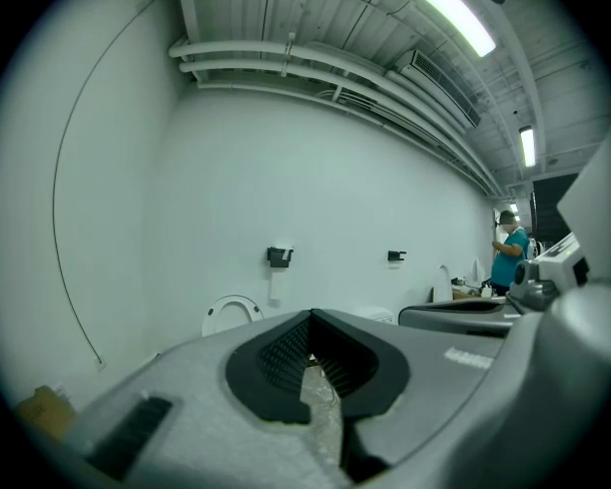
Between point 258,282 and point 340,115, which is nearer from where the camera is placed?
point 258,282

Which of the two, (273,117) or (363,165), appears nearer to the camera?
(273,117)

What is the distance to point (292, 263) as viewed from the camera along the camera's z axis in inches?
44.59

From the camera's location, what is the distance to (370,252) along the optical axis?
131.5cm

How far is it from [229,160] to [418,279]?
2.225 metres

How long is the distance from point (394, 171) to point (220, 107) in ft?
5.842

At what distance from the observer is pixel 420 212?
4.915 ft

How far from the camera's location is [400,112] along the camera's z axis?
1.101m

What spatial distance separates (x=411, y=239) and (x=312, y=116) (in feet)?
5.259

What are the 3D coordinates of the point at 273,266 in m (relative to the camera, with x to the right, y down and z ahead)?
(-0.213, 0.147, 1.009)

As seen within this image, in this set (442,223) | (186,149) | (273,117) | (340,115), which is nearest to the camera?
(186,149)

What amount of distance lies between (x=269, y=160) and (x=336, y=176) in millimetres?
558

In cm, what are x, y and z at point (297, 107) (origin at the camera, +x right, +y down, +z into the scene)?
(-6.7, -125.0, 109.0)

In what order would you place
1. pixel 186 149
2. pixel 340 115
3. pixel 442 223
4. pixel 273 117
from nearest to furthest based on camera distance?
1. pixel 186 149
2. pixel 273 117
3. pixel 340 115
4. pixel 442 223

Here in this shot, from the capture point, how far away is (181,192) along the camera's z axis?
0.896 m

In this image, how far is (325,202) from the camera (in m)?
1.183

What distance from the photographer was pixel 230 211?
1002mm

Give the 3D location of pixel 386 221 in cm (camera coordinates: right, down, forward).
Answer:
(78.0, -21.5, 135.5)

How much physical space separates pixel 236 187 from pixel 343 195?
2.781ft

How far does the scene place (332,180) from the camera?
119.4 cm

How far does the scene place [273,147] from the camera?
105.8 cm

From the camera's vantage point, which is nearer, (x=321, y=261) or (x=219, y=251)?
(x=219, y=251)

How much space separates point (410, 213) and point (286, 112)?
5.241ft
